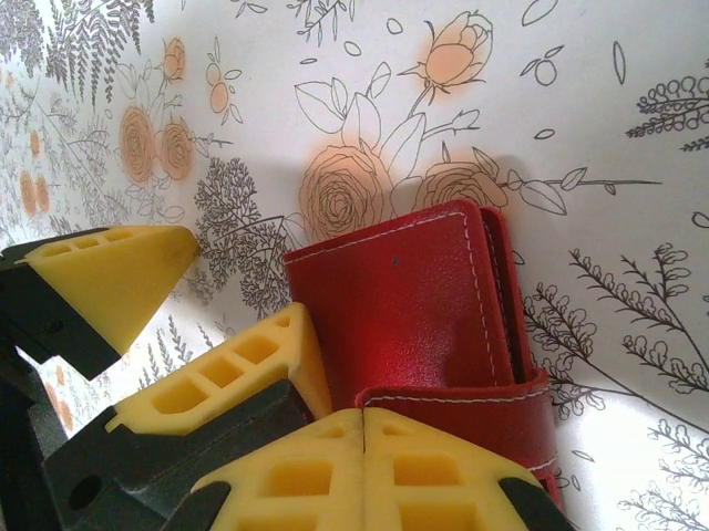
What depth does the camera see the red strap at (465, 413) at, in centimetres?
8.7 cm.
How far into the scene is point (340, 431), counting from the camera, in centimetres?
8.0 cm.
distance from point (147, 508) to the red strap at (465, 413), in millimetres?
66 mm.
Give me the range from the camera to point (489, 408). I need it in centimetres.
8.7 cm.
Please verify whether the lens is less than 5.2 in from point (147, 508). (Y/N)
Y.
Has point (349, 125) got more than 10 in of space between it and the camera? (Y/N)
N.
